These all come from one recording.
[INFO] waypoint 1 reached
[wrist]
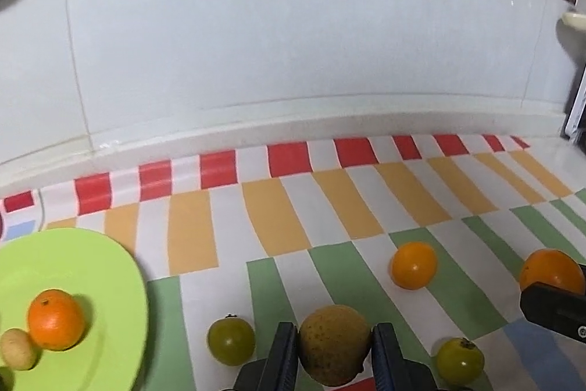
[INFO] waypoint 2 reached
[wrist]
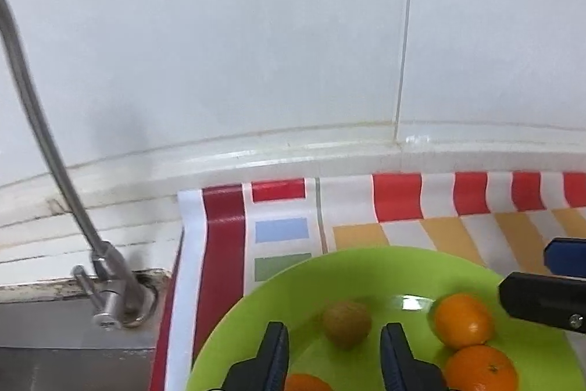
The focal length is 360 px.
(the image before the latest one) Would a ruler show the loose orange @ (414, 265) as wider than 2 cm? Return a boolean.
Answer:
true
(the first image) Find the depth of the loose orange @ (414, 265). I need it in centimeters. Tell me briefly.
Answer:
About 23.7 cm.
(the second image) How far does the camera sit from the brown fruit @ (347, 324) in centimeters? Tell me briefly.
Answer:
Roughly 19.1 cm.
